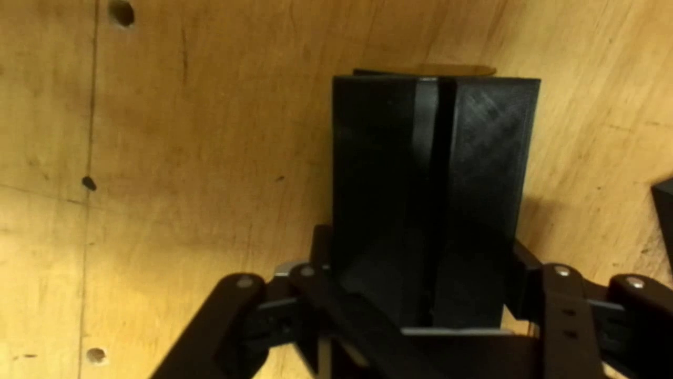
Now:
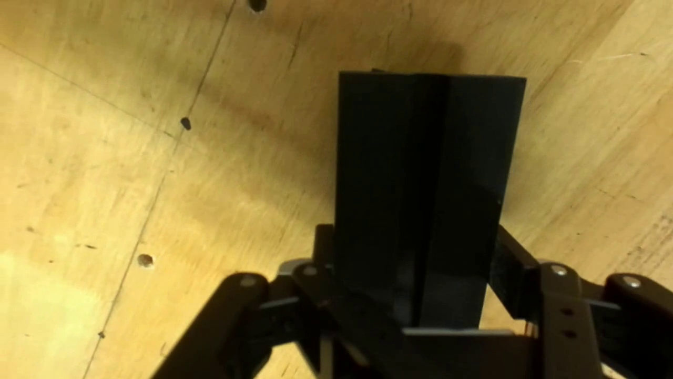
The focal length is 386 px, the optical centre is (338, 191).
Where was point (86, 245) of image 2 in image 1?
[25, 355]
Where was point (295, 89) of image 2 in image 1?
[201, 107]
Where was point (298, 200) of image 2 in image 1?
[247, 238]
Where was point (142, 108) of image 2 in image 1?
[33, 179]
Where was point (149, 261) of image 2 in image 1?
[101, 355]
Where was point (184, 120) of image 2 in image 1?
[85, 180]
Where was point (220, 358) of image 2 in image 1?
on the gripper
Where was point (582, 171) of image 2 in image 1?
[580, 108]
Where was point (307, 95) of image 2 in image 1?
[217, 109]
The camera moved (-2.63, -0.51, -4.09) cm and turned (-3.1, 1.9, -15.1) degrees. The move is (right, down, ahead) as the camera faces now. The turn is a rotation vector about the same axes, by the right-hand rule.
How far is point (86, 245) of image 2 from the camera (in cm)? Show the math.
In image 1: (25, 355)
Lens distortion: small
Corrected for the turn = (25, 355) rotated by (3.1, -1.9, 15.1) degrees = (-22, 246)
Shift in x = -22 - 86 = -108 px
Pixels from centre = -22 - 338 = -360 px
Depth = (focal length * move right - pixels from centre * move ahead) / shift = (386 * (-2.63) - (-360) * (-4.09)) / (-108) = (-1015.18 - 1472.4) / (-108) = -2487.58 / (-108) = 23.0 cm
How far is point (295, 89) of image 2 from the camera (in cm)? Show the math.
In image 1: (201, 107)
Lens distortion: small
Corrected for the turn = (201, 107) rotated by (3.1, -1.9, 15.1) degrees = (215, 48)
Shift in x = 215 - 295 = -80 px
Pixels from centre = 215 - 338 = -123 px
Depth = (focal length * move right - pixels from centre * move ahead) / shift = (386 * (-2.63) - (-123) * (-4.09)) / (-80) = (-1015.18 - 503.07) / (-80) = -1518.25 / (-80) = 19.0 cm
